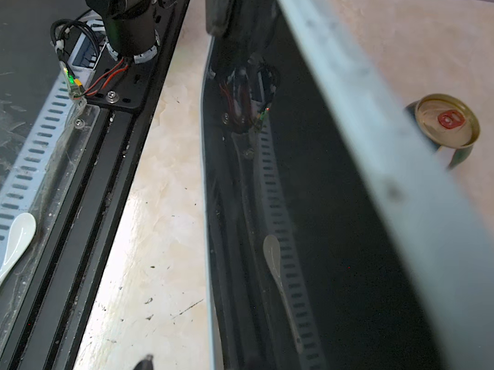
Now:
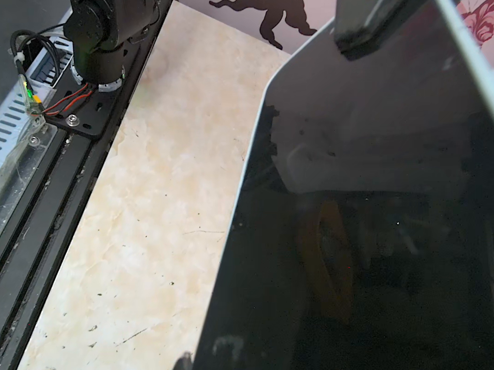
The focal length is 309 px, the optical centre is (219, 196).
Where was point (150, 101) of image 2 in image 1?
[189, 64]
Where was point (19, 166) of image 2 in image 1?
[69, 149]
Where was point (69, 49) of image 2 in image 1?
[104, 29]
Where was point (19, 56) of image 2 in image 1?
[59, 45]
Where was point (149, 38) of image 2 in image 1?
[182, 0]
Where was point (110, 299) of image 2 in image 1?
[164, 270]
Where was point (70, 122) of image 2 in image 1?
[110, 99]
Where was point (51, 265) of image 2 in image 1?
[104, 241]
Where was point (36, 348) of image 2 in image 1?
[97, 321]
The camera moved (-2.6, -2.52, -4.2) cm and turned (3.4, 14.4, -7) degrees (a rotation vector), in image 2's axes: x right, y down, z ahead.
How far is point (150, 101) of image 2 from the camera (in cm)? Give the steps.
Match in image 1: (189, 64)
Lens distortion: small, but non-square pixels can throw off triangulation
Depth by eye ~ 45.9 cm
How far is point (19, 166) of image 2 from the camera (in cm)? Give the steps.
Match in image 1: (69, 149)
Lens distortion: small
Without the rotation = (69, 149) rotated by (-3.4, -14.4, 7) degrees = (-33, 135)
Shift in x = -33 - 19 = -52 px
Pixels from centre = -33 - 219 = -252 px
Depth = (focal length * move right - pixels from centre * move ahead) / shift = (309 * (-2.6) - (-252) * (-4.2)) / (-52) = (-803.4 - 1058.4) / (-52) = -1861.8 / (-52) = 35.8 cm
